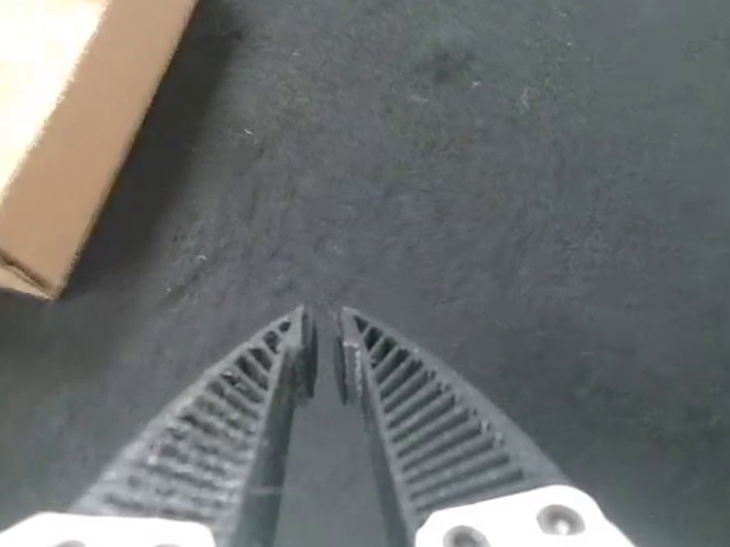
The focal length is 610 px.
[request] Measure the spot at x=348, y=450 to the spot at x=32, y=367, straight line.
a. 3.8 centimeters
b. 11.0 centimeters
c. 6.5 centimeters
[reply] b. 11.0 centimeters
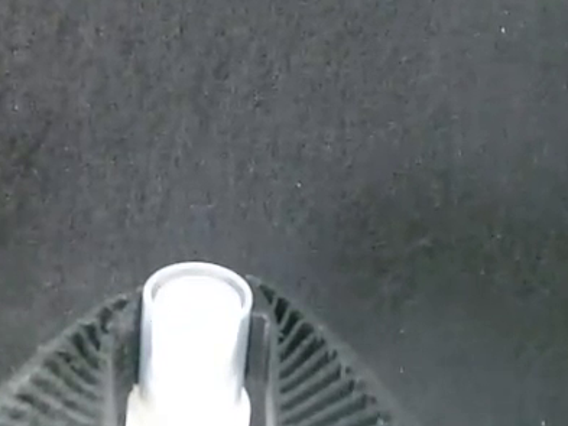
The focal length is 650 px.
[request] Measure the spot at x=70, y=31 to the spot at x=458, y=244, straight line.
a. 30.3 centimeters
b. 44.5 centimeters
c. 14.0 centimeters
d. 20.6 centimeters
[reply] c. 14.0 centimeters
